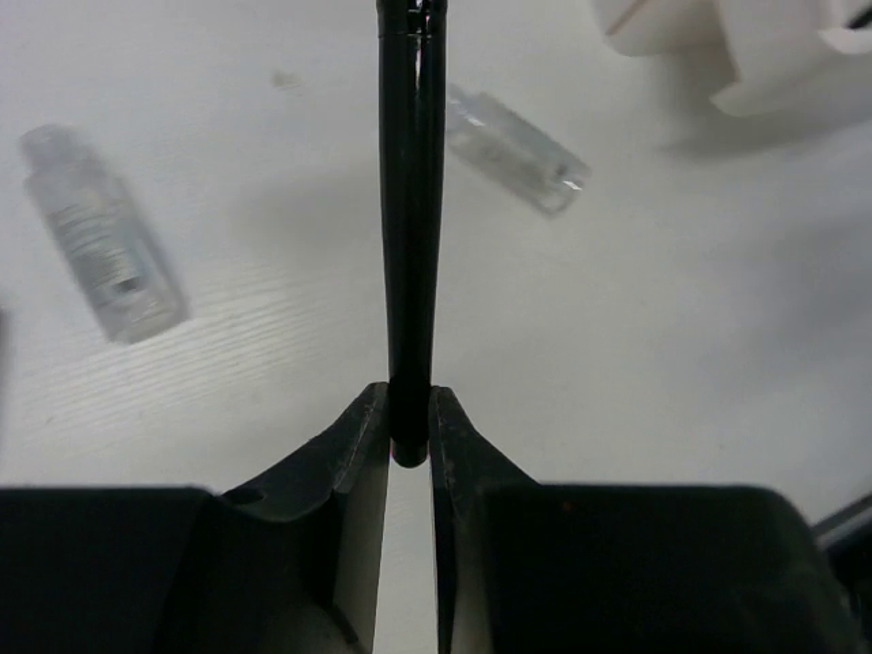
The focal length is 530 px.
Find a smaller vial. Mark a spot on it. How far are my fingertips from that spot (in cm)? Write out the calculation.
Where the fingertips would meet: at (411, 396), depth ≈ 14.9 cm
Smaller vial: at (485, 132), depth ≈ 34.7 cm
Forward = object depth − fingertip depth = 34.7 − 14.9 = 19.8 cm
Right of the fingertips ≈ 4.1 cm
Down from the fingertips ≈ -14.9 cm
Distance = √(forward² + right² + down²) = √(19.8² + 4.1² + (-14.9)²) = 25.1 cm
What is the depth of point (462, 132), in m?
0.349
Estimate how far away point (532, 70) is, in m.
0.400
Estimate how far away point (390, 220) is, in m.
0.117
